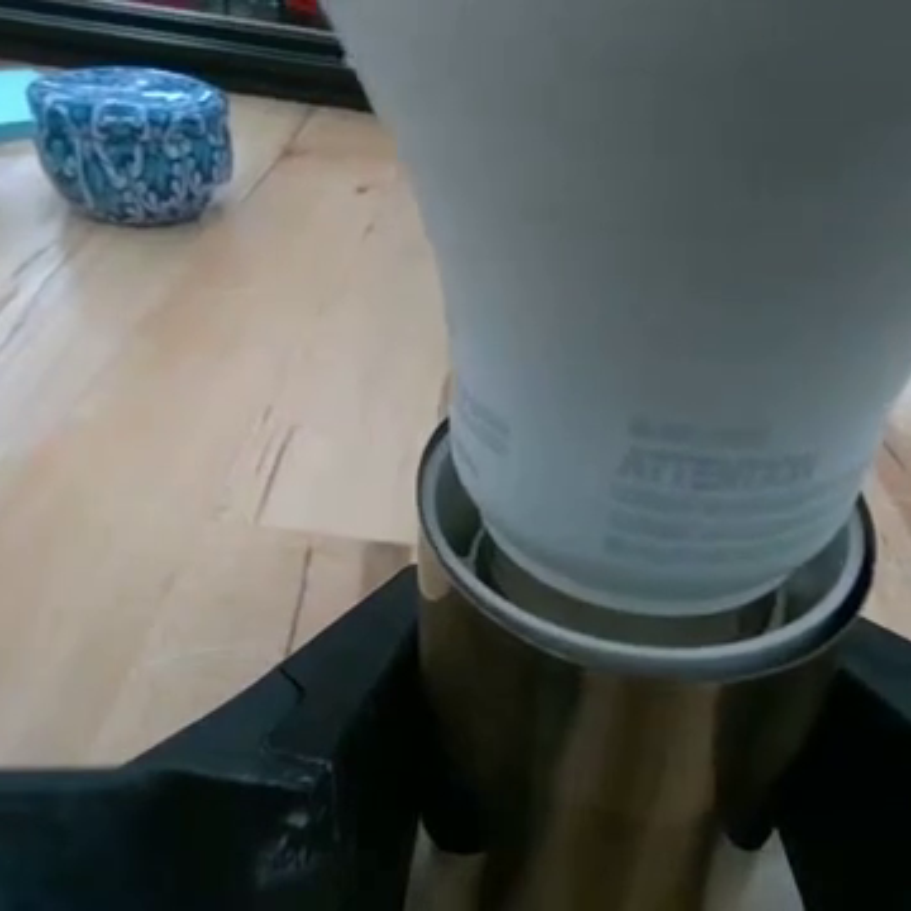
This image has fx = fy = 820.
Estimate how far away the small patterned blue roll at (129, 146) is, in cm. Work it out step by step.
Physical span ≈ 5.3 cm
Endpoints: (129, 69), (129, 226)
Span in pixels = 226 − 69 = 157 px
Distance = focal length × physical span / span in pixels = 820 × 5.3 / 157 = 27.7 cm
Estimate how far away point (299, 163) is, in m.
0.344
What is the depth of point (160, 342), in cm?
22.1
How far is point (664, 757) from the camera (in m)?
0.070
